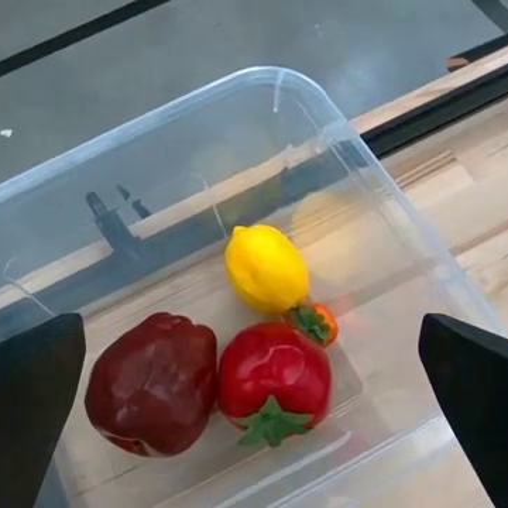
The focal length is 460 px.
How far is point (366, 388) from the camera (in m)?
0.308
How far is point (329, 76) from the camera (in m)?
1.445
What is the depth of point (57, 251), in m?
0.278
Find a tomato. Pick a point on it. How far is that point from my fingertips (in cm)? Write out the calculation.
Where the fingertips would meet: at (258, 337), depth ≈ 11.0 cm
Tomato: at (274, 395), depth ≈ 25.5 cm
Forward = object depth − fingertip depth = 25.5 − 11.0 = 14.5 cm
Right of the fingertips ≈ 2.3 cm
Down from the fingertips ≈ 5.8 cm
Distance = √(forward² + right² + down²) = √(14.5² + 2.3² + 5.8²) = 15.8 cm
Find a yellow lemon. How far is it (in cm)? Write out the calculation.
Pixel: (264, 261)
Opposite edges: (245, 227), (286, 309)
Apparent size = √((286 − 245)² + (309 − 227)²) = 92 px
True size ≈ 6.1 cm
Distance from the camera = focal length × true size / apparent size = 460 × 6.1 / 92 = 30.5 cm
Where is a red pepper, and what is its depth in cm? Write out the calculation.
Pixel: (151, 385)
Opposite edges: (131, 452), (176, 315)
Apparent size = √((176 − 131)² + (452 − 315)²) = 144 px
True size ≈ 8.3 cm
Distance from the camera = focal length × true size / apparent size = 460 × 8.3 / 144 = 26.5 cm
